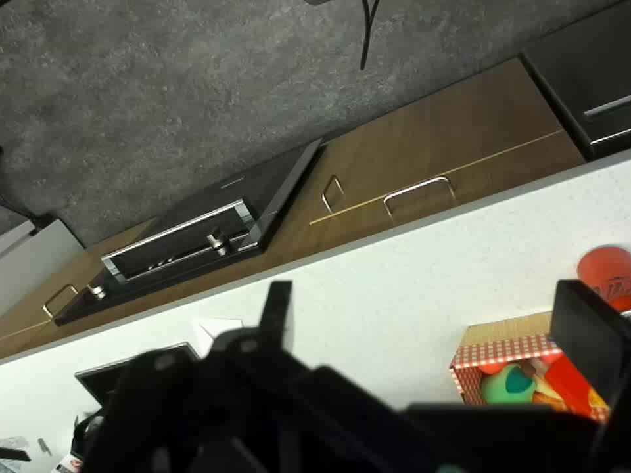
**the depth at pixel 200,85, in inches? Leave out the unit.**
68.5

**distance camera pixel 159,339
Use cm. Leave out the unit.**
93.0

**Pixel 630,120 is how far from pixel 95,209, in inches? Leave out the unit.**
82.4

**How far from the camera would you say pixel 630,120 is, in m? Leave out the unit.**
0.611

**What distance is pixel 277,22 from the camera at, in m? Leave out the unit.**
1.543

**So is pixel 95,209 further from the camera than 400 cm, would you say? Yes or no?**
no

